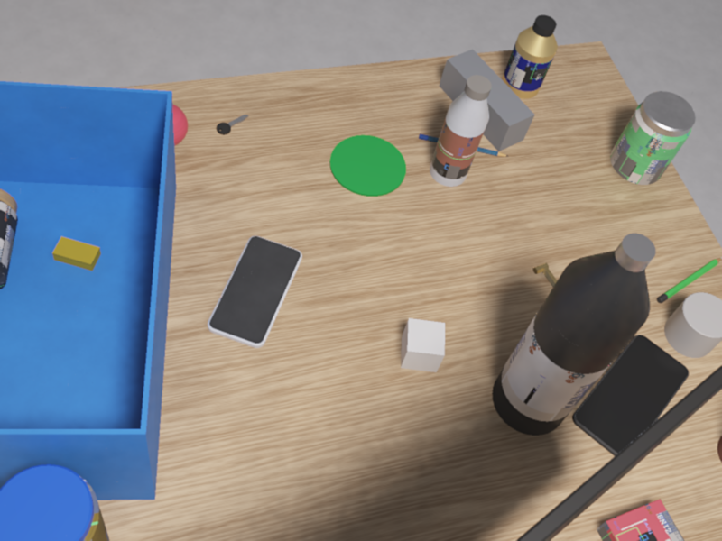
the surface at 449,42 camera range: 237.2 centimetres
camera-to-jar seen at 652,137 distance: 114.7 centimetres
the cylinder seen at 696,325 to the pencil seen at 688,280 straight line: 11.0 centimetres
